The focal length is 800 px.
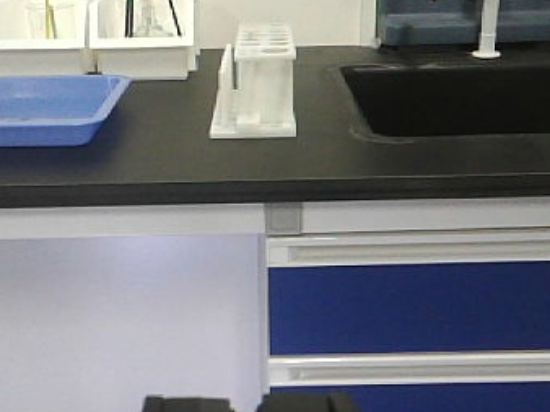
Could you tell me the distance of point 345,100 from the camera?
3.544 feet

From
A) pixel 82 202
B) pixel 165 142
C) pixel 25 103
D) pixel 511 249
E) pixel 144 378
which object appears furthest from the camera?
pixel 144 378

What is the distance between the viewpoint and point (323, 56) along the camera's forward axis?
4.521 ft

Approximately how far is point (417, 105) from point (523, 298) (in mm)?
511

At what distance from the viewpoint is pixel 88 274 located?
122.9 cm

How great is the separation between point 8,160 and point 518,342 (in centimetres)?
58.4

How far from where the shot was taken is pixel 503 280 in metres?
0.861

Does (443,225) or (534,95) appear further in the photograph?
(534,95)

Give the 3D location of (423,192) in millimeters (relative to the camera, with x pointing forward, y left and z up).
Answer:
(801, -145, 12)

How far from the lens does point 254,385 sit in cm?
131.4

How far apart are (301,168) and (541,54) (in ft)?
2.257

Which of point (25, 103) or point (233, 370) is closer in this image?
point (25, 103)

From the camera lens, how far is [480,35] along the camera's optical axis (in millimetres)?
1337

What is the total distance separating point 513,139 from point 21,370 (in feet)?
2.746

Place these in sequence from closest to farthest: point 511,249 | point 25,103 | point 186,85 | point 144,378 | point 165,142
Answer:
point 511,249 → point 165,142 → point 25,103 → point 186,85 → point 144,378

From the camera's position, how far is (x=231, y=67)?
106.0cm

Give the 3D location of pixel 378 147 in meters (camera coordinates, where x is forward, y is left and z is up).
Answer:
(0.887, -0.112, 0.063)

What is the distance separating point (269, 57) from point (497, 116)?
0.552m

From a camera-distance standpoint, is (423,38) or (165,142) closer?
(165,142)

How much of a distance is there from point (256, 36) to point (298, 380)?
16.50 inches

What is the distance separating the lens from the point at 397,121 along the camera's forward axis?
131.6 centimetres

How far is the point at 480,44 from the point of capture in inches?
52.77

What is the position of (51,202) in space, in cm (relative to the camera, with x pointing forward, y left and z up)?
(79.3, 22.1, 0.3)
